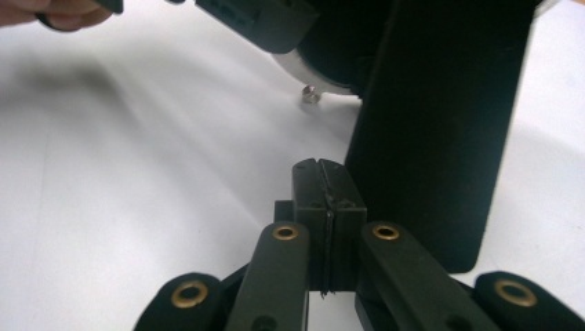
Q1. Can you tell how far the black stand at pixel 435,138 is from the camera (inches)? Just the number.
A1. 4.2

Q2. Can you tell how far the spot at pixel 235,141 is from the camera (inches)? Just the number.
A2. 6.5

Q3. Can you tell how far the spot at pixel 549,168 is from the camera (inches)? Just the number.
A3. 6.5

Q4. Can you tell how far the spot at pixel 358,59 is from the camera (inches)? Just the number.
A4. 5.1

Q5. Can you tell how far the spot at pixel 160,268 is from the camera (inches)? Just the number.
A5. 4.8

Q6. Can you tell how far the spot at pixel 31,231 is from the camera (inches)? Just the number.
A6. 5.1

